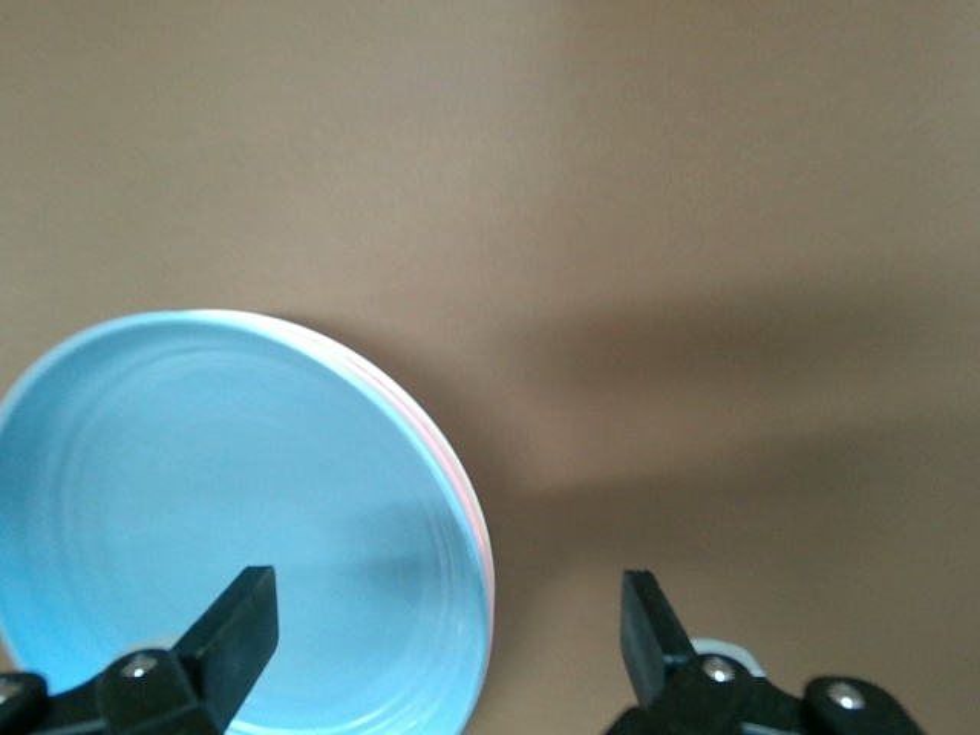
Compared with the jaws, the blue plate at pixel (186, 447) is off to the left.
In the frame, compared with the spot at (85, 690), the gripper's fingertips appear higher.
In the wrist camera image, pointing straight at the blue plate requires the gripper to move up.
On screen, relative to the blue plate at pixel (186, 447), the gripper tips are lower.
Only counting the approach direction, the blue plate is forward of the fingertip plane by 0.073 m.
